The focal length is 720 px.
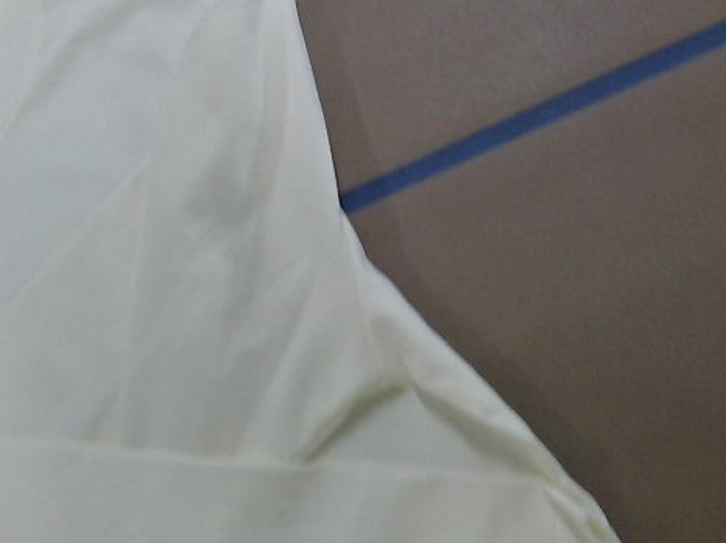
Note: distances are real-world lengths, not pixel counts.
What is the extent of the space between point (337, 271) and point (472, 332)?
5.9 cm

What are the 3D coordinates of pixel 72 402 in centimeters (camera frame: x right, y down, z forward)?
(-12.1, 5.4, 31.0)

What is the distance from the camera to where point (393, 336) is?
0.28m

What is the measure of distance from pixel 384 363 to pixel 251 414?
0.186ft

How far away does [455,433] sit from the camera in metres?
0.27

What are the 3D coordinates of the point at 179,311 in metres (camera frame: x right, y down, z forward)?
(-0.076, 0.017, 0.305)

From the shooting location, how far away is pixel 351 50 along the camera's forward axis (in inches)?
12.68

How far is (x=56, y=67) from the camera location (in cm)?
34.2

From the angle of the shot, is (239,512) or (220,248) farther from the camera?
(220,248)

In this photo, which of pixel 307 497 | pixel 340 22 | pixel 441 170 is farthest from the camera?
pixel 340 22

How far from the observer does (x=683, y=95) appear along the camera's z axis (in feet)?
0.93

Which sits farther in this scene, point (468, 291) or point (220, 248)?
point (220, 248)

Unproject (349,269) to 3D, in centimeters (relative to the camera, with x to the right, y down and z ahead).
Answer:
(-0.5, -0.1, 29.1)

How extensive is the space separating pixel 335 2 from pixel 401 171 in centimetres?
9.2

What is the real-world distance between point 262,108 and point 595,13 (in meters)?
0.15

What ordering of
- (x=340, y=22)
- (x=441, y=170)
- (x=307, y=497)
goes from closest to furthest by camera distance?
(x=307, y=497), (x=441, y=170), (x=340, y=22)

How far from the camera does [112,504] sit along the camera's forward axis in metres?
0.30

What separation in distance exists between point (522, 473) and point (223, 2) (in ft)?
0.79

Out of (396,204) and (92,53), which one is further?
(92,53)

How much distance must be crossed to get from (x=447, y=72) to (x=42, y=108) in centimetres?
19.0

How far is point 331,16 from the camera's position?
1.078 ft

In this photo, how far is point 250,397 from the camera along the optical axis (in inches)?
11.48

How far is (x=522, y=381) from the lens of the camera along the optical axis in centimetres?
27.3
